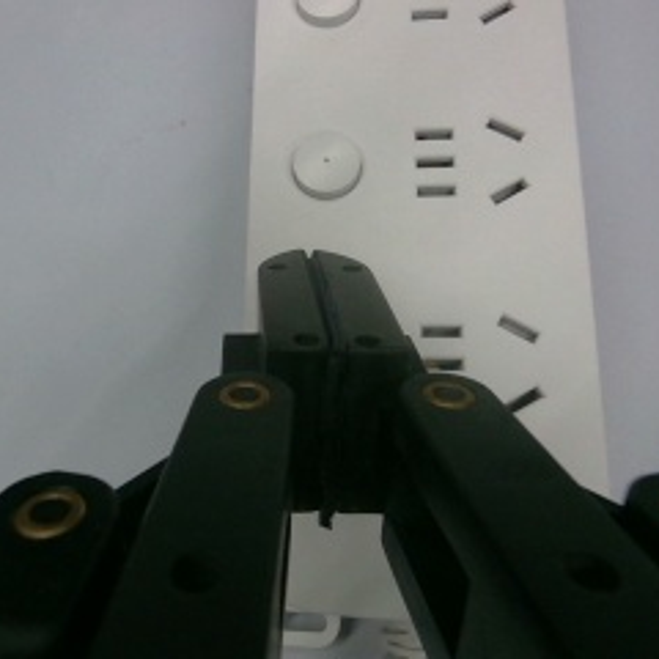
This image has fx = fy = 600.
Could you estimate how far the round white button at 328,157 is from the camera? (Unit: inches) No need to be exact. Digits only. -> 5
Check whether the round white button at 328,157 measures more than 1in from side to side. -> no
